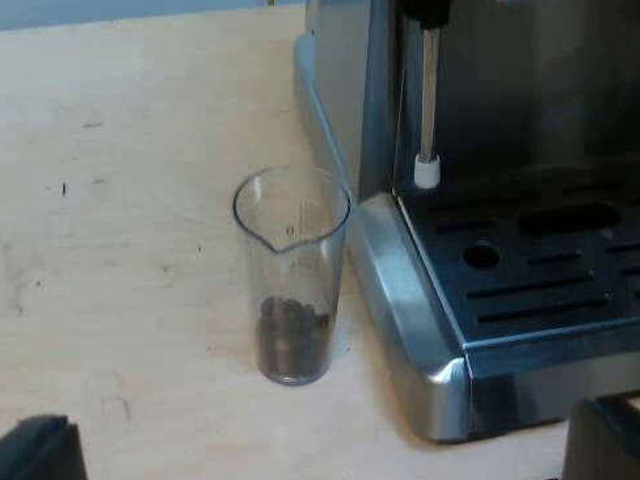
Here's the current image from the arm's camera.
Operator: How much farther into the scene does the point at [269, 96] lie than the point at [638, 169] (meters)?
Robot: 0.139
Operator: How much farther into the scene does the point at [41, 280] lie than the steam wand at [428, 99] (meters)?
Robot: 0.084
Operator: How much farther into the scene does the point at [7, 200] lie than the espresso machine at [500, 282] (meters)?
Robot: 0.117
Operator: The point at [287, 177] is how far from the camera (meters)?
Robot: 0.367
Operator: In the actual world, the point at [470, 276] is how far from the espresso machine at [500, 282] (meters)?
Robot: 0.015
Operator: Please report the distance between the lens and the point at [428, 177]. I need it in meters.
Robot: 0.398
